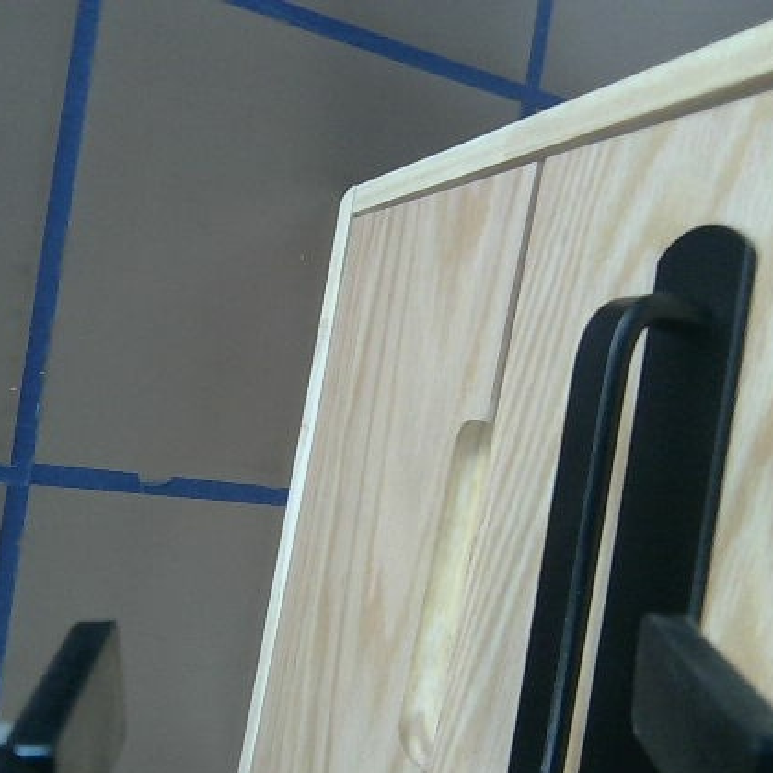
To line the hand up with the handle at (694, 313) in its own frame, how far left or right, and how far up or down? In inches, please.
Go 3.1 in to the right and 2.3 in up.

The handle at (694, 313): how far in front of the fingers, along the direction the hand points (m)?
Looks like 0.064 m.

